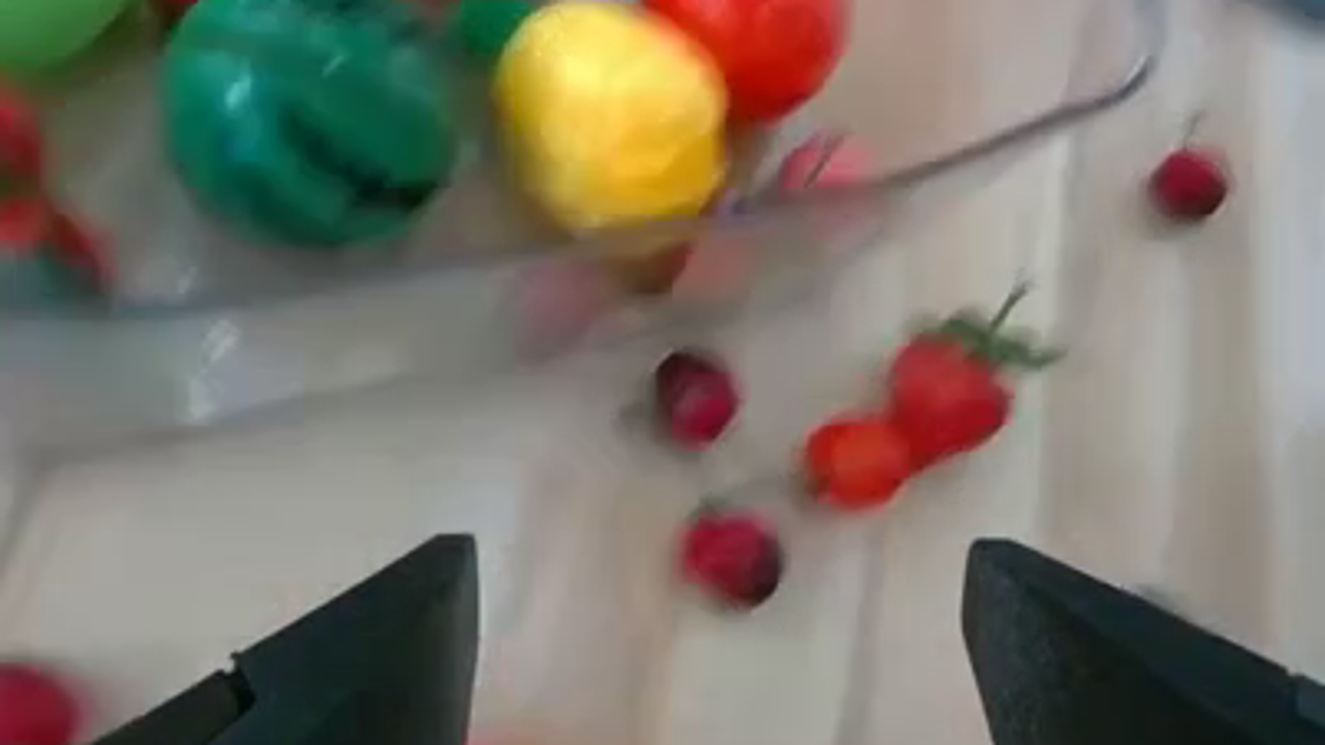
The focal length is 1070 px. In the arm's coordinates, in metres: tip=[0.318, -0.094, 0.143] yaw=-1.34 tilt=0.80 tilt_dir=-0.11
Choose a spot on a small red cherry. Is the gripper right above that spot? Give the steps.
Small red cherry: pixel (697, 384)
Where the gripper would land: (475, 719)
Offset right in the picture: about 0.045 m
Offset up in the picture: about 0.077 m
Picture right, in the arm's axes = (cos(yaw), sin(yaw)) = (cos(-1.34), sin(-1.34)) = (0.229, -0.973)
Picture up, in the arm's axes = (-sin(yaw), cos(yaw)) = (0.973, 0.229)
Move = offset right * picture right + offset up * picture up = 0.045 * (0.229, -0.973) + 0.077 * (0.973, 0.229) = (0.085, -0.026) m
Target = tip + move = (0.318, -0.094) + (0.085, -0.026) = (0.403, -0.120) m
Distance to move = sqrt(0.085^2 + (-0.026)^2) = 0.089 m
Lined up (within 0.02 m)? 0.089 >= 0.02, so no
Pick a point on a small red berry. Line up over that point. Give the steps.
Small red berry: pixel (8, 726)
Where the gripper would land: (475, 719)
Offset right in the picture: about -0.087 m
Offset up in the picture: about -0.005 m
Picture right, in the arm's axes = (cos(yaw), sin(yaw)) = (cos(-1.34), sin(-1.34)) = (0.229, -0.973)
Picture up, in the arm's axes = (-sin(yaw), cos(yaw)) = (0.973, 0.229)
Move = offset right * picture right + offset up * picture up = -0.087 * (0.229, -0.973) + (-0.005) * (0.973, 0.229) = (-0.025, 0.084) m
Target = tip + move = (0.318, -0.094) + (-0.025, 0.084) = (0.293, -0.010) m
Distance to move = sqrt((-0.025)^2 + 0.084^2) = 0.088 m
Lined up before the move (within 0.02 m)? 0.088 >= 0.02, so no
